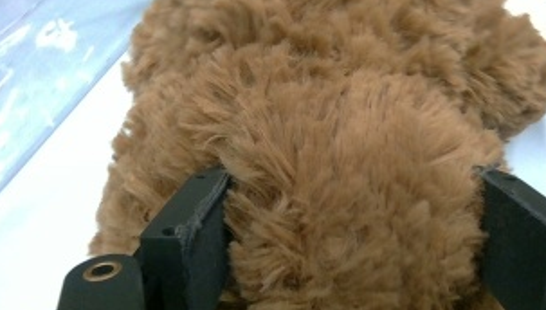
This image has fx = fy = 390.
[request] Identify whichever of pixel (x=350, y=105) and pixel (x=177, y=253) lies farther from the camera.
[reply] Pixel (x=350, y=105) is the more distant one.
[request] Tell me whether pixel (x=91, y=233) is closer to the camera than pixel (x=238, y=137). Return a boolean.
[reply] false
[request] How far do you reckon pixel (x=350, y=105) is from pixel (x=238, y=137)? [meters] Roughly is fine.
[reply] Looks like 0.03 m.
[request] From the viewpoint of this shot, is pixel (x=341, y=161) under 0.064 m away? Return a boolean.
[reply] false
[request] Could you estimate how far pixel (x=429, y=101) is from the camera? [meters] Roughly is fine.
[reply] It's about 0.09 m away.
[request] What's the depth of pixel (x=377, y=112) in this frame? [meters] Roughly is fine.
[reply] Its depth is about 0.09 m.
